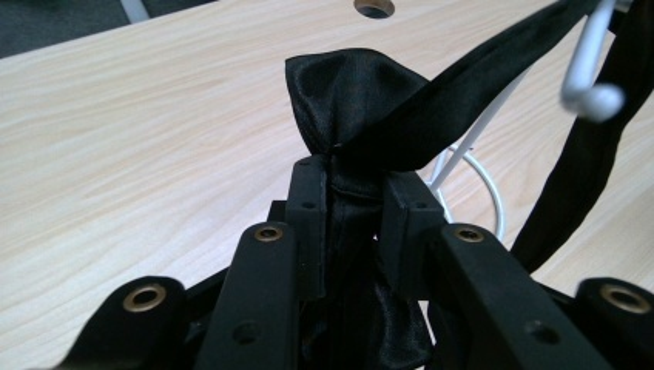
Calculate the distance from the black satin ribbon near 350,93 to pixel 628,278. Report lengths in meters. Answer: 0.297 m
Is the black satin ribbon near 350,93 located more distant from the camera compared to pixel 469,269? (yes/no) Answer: yes
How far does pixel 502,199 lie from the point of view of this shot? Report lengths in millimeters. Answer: 285 mm
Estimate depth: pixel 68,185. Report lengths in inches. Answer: 10.0 in
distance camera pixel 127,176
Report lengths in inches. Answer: 10.4 in
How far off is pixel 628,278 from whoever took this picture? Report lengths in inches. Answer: 10.3 in
